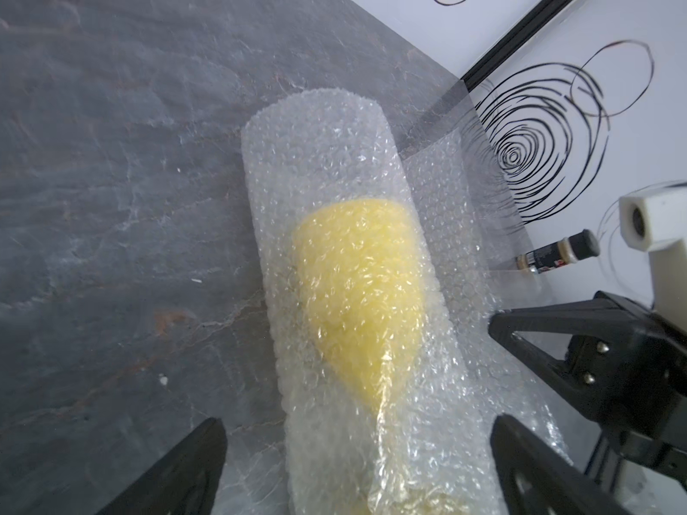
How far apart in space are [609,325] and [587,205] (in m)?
0.526

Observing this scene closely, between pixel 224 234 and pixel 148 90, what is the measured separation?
99 millimetres

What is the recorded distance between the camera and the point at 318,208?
15.1 cm

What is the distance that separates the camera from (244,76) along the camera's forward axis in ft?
0.798

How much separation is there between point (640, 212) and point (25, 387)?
1.035ft

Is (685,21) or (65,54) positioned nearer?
(65,54)

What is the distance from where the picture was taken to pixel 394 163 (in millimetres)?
175

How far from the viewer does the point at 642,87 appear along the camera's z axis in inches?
19.39

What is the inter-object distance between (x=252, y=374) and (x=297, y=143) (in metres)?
0.128

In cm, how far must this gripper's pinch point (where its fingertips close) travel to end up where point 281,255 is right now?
8.6

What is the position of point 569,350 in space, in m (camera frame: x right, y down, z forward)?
(0.163, 0.062, 0.198)

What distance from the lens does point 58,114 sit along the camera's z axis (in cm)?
15.7

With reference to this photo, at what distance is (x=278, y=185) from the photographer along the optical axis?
163 millimetres

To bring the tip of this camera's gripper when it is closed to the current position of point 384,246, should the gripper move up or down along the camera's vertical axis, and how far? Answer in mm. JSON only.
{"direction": "up", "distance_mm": 56}

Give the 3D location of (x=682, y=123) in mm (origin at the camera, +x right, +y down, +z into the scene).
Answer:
(572, -212, 458)

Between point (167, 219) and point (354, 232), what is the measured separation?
0.368 feet

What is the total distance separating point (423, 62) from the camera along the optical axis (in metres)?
0.509

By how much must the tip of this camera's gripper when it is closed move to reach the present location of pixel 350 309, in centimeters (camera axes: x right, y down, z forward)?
(-0.1, -2.9, 3.3)

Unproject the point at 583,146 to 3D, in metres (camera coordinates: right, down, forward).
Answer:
(0.486, -0.209, 0.559)

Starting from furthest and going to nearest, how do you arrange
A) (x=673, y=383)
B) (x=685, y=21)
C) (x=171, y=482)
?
(x=685, y=21), (x=673, y=383), (x=171, y=482)

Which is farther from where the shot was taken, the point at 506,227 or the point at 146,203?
the point at 506,227

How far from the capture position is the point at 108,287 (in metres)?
0.146

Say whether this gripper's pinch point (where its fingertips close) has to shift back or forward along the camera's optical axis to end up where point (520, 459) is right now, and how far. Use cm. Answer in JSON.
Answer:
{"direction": "back", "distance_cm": 2.1}

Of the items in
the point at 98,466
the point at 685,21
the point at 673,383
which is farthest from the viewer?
the point at 685,21

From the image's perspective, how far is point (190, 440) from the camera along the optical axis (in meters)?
0.080

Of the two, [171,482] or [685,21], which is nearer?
[171,482]

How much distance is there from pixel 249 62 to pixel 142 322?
0.214 metres
